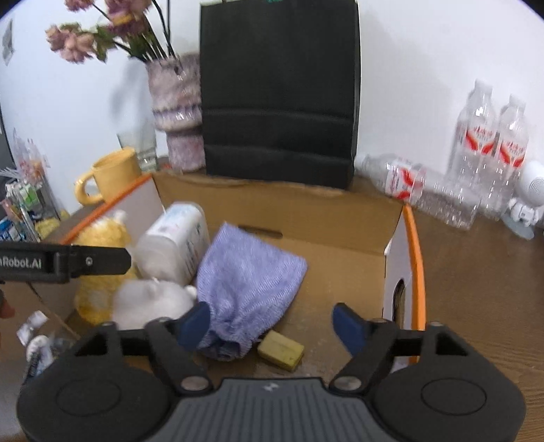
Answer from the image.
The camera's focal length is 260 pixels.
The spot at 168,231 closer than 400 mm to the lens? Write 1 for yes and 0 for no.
1

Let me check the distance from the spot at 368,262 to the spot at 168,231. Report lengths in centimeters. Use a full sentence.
The 3D distance between the spot at 368,262 and the spot at 168,231 comes to 21.0 cm.

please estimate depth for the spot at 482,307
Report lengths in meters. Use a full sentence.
The distance from the camera to the spot at 482,307 is 0.205 m.

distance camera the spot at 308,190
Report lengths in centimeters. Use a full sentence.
From where the picture was taken, the spot at 308,190 is about 26.9 cm away.

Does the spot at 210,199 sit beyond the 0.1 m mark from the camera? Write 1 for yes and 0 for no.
1

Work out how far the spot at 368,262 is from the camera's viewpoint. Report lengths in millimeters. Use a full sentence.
In this image, the depth of the spot at 368,262 is roughly 272 mm.

